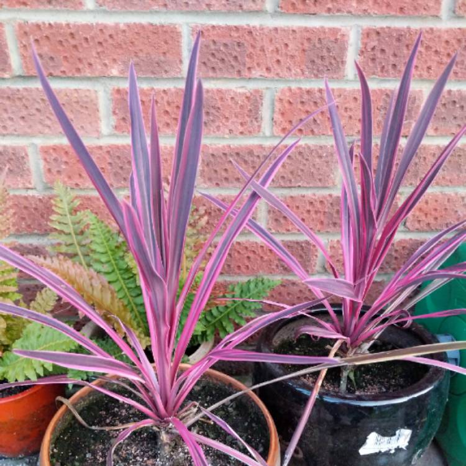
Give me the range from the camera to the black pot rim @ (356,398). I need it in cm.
82
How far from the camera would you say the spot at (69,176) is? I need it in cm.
104
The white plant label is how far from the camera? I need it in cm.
84
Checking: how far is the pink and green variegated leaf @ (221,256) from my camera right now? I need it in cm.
79
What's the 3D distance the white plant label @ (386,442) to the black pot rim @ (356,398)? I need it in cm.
7
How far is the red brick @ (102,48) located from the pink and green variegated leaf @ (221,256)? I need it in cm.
36
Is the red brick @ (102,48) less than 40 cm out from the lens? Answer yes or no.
No.
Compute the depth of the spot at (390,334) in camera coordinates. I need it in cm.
98
